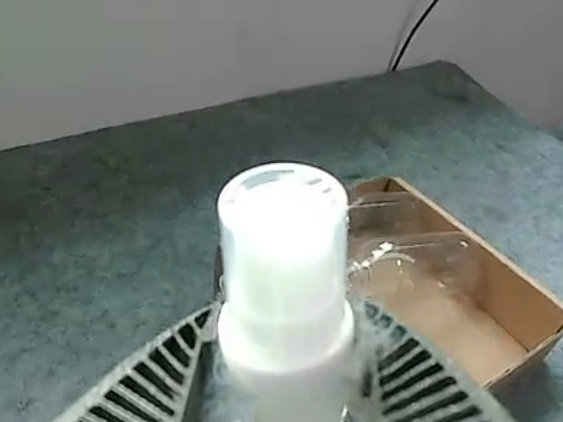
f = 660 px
I'd like to know the distance between the point at (521, 243) and the point at (133, 6). (in cm) Roughly is fine. Spell it out.
thirty-four centimetres
camera to the point at (204, 344) distance pls
(in cm) Roughly is fine. Spell it out.
twelve centimetres
The point at (217, 134) to the point at (12, 392), how far? (in cm) Roughly is fine. Spell it out.
twenty-eight centimetres
